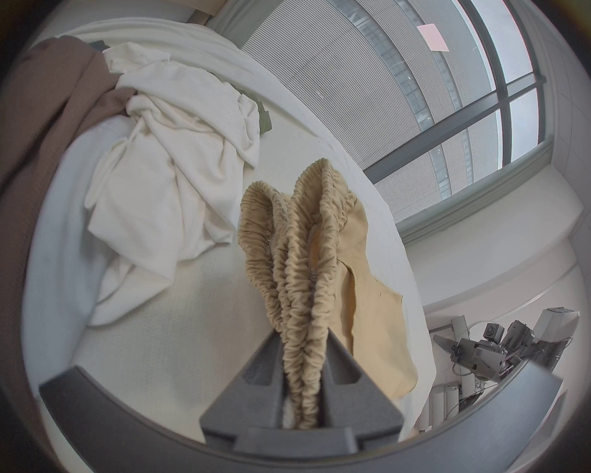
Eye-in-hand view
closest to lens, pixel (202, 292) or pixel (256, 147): pixel (202, 292)
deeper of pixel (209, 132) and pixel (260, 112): pixel (260, 112)
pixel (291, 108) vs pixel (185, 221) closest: pixel (185, 221)
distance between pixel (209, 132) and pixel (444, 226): 220.8 centimeters
